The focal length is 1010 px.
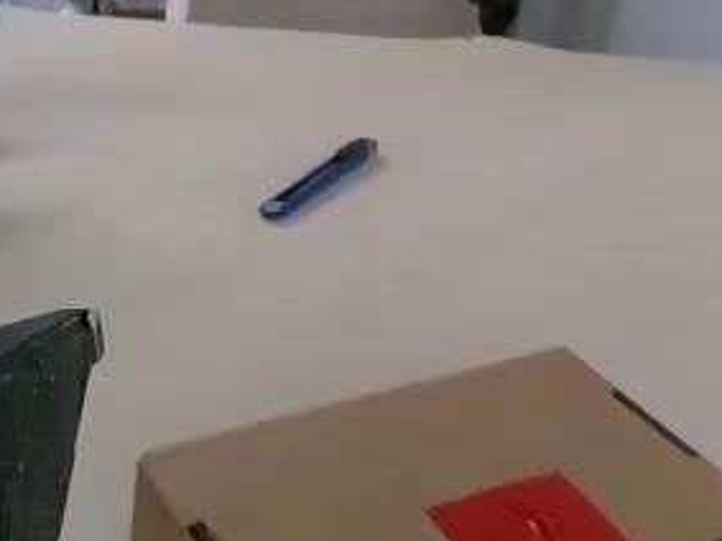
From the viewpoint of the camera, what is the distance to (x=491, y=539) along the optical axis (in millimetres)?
242

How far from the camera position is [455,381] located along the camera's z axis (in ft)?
0.991

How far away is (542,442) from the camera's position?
0.922 feet

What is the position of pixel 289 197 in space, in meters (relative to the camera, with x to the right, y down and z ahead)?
(-0.037, -0.037, 0.520)

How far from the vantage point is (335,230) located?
511mm

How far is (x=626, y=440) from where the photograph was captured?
289mm

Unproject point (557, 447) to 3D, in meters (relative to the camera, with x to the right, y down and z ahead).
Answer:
(0.055, 0.050, 0.281)

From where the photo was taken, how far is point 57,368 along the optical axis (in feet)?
0.301

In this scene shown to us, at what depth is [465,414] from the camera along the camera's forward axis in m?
0.288

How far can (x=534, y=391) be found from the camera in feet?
0.997

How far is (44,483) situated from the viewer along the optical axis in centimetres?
8.9

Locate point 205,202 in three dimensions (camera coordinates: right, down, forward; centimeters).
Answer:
(-8.0, -3.4, 51.6)
